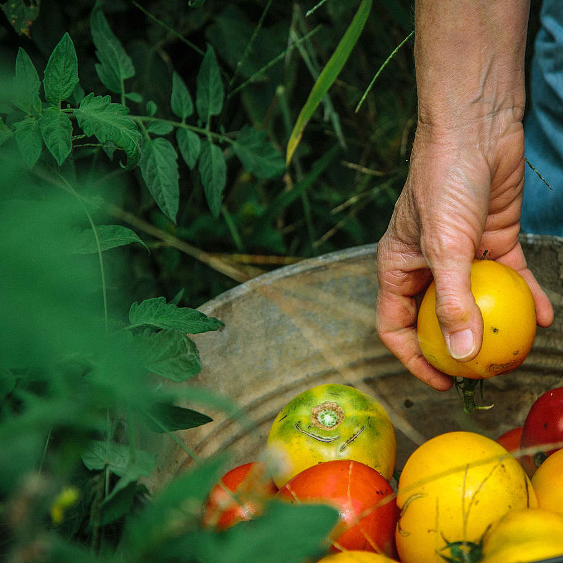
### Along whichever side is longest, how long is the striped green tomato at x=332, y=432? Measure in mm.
around 79 mm

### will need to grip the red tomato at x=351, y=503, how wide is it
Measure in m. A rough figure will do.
Close to 0.06 m.

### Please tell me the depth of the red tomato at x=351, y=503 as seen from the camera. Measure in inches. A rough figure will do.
I'd say 20 in.

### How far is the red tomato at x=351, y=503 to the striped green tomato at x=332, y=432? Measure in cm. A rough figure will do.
Best guess: 7 cm.

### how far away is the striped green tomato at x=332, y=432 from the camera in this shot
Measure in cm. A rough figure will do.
Roughly 58 cm from the viewpoint.

